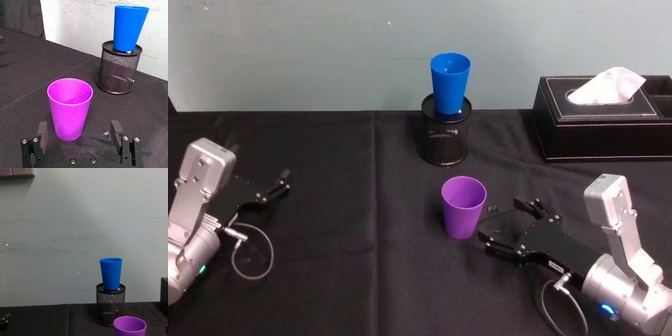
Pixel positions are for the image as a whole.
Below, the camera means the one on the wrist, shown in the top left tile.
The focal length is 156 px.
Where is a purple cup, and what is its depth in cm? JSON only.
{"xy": [70, 107], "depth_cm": 18.8}
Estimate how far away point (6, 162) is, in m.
0.21
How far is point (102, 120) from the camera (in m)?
0.28
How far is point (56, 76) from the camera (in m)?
0.41
